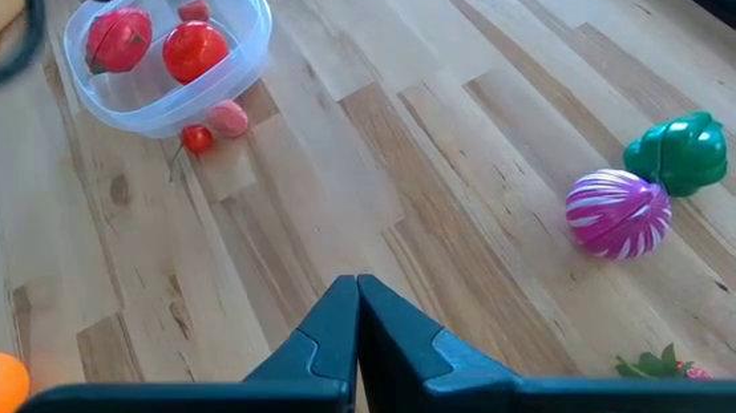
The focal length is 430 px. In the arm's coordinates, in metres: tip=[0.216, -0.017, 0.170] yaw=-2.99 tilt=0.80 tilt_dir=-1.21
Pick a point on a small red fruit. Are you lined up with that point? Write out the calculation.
Small red fruit: at (197, 138)
Going straight down, the gripper lands at: (395, 366)
Gap right in the image ≈ -0.151 m
Gap up in the image ≈ 0.185 m
Image right, in the arm's axes = (cos(yaw), sin(yaw)) = (cos(-2.99), sin(-2.99)) = (-0.989, -0.151)
Image up, in the arm's axes = (-sin(yaw), cos(yaw)) = (0.151, -0.989)
Move = gap right * image right + gap up * image up = -0.151 * (-0.989, -0.151) + 0.185 * (0.151, -0.989) = (0.177, -0.160) m
Target = tip + move = (0.216, -0.017) + (0.177, -0.160) = (0.393, -0.177) m
Length of the move = sqrt(0.177^2 + (-0.160)^2) = 0.239 m
Lined up (within 0.02 m)? 0.239 >= 0.02, so no
